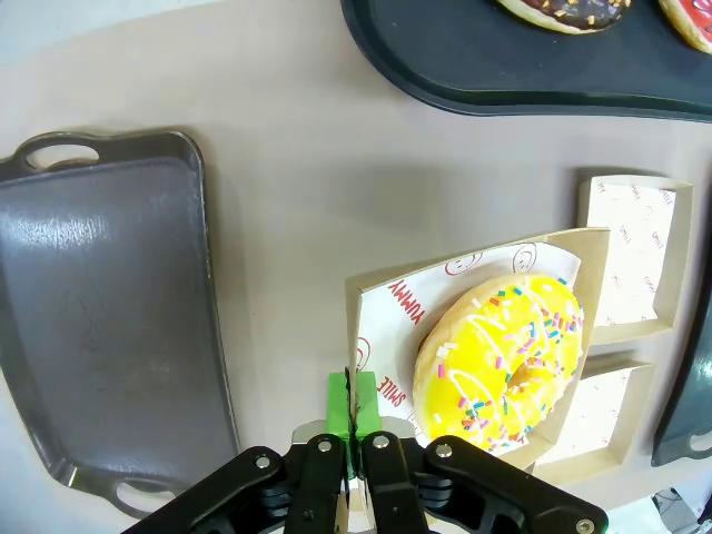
- What's the distance from my viewpoint to point [413, 414]? Use cm. No need to be exact. Number only.
= 17
- What's the distance from my viewpoint to point [32, 426]? Use cm. No need to be exact. Number only.
= 34
- What's the distance from my viewpoint to point [480, 384]? Use cm. No need to be exact. Number only.
= 15
- What's the distance from my viewpoint to point [156, 128]? Use cm. No need to be exact. Number only.
= 28
